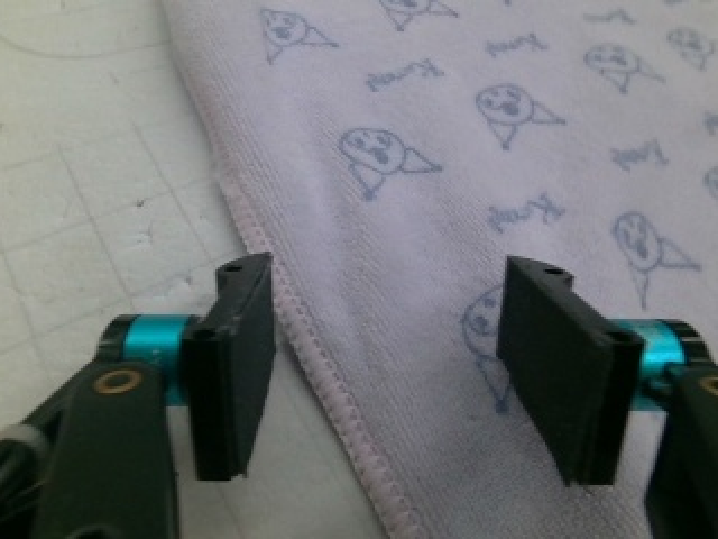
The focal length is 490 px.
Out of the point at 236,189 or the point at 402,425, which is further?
the point at 236,189

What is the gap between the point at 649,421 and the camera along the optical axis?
0.099 meters

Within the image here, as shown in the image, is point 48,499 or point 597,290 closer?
point 48,499

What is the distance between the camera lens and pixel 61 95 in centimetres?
13.3

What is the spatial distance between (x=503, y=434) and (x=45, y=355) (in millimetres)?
92

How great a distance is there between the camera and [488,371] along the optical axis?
0.316 feet

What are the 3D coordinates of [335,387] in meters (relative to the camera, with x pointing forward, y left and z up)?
(0.090, 0.004, -0.022)

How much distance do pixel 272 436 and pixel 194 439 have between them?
0.033m

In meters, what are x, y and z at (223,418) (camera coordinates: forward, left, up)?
(0.066, 0.019, -0.021)

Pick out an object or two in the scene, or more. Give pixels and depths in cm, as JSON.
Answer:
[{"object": "cloth", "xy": [541, 147], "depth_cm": 15.3}, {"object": "stitched hem", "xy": [310, 342], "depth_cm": 9.2}]

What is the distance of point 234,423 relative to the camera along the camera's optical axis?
0.067m

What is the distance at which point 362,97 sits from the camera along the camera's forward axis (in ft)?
0.463

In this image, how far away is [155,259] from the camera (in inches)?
4.45

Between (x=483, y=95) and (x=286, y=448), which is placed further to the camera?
(x=483, y=95)

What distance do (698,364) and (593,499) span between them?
0.031m

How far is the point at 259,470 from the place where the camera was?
9.5 centimetres

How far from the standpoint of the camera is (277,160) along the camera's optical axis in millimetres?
114
